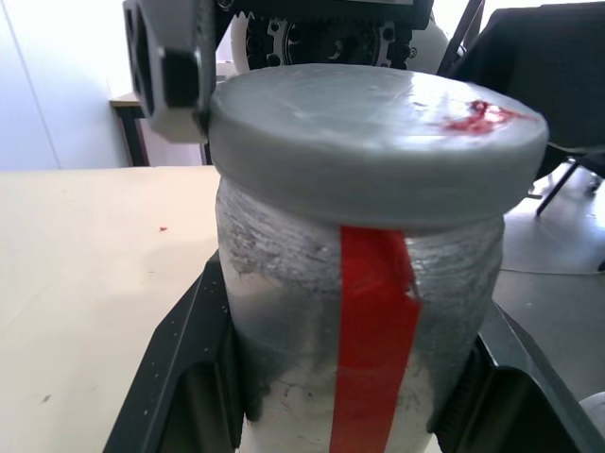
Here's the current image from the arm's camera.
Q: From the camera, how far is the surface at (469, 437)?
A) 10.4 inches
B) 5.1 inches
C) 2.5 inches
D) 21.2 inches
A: C)
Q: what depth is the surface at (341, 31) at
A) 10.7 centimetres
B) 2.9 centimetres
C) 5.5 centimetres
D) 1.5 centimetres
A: A)
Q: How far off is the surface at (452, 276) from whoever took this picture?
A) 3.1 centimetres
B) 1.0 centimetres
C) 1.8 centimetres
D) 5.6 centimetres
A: D)
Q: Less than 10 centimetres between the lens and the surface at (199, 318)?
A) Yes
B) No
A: A)
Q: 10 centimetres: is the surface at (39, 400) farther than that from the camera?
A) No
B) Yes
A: B)
